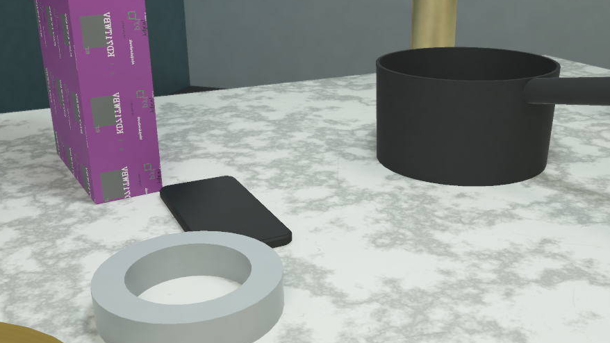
the pot at <473, 112> camera range	57 cm.
the phone at <224, 210> observed depth	53 cm.
straight-line distance the surface at <238, 277> to the phone at <224, 210>	10 cm.
closer to camera (the surface at <135, 128> vs the surface at <465, 319>)	The surface at <465, 319>.
